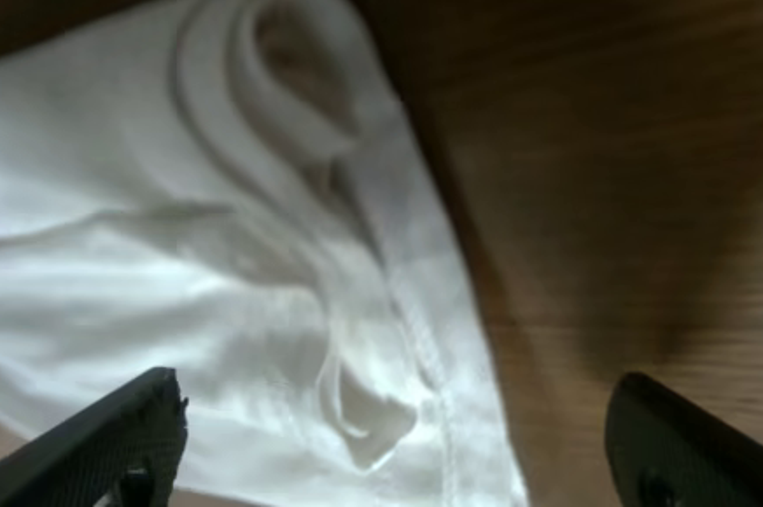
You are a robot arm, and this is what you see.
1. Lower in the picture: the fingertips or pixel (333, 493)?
pixel (333, 493)
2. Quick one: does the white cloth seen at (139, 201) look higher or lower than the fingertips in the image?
higher
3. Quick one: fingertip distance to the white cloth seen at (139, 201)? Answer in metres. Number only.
0.071
